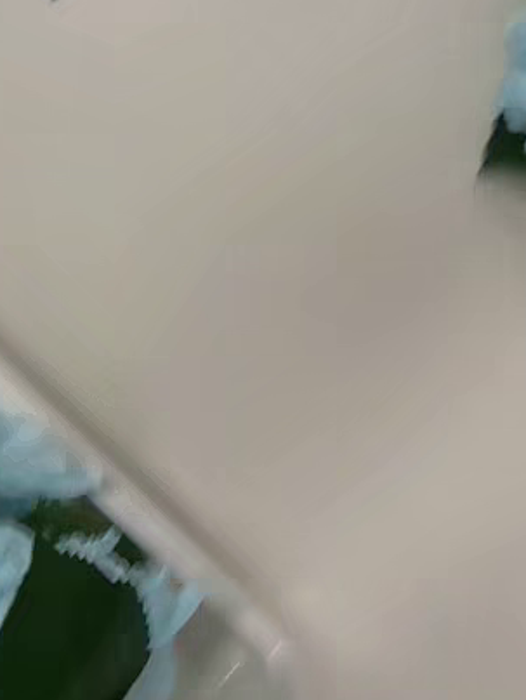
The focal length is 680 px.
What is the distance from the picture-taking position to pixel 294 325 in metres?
0.383

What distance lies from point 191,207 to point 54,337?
102 mm

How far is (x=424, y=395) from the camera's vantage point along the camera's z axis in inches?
15.50

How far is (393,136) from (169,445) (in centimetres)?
22.8

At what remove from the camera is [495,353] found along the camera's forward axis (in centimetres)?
40.7

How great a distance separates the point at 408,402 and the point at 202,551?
142mm

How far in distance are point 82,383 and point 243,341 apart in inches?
3.43

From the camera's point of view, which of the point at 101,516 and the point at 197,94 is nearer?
the point at 101,516

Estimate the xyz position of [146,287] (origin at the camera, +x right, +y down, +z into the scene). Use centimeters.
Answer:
(-6.2, -3.3, 36.8)

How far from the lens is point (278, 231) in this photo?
38.8 centimetres

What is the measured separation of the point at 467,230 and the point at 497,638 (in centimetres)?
24.3

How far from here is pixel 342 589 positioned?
36.8cm

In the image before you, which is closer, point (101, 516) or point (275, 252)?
point (101, 516)

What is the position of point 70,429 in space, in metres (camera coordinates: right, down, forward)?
(-0.097, 0.040, 0.349)

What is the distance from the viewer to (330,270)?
0.392 metres

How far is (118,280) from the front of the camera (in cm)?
36.5

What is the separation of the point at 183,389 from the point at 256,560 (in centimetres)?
9.8

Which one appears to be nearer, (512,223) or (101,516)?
(101,516)

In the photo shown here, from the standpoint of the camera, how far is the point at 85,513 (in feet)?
1.015

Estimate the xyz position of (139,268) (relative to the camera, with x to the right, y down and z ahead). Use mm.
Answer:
(-65, -43, 369)

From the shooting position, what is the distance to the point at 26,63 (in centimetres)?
37.1
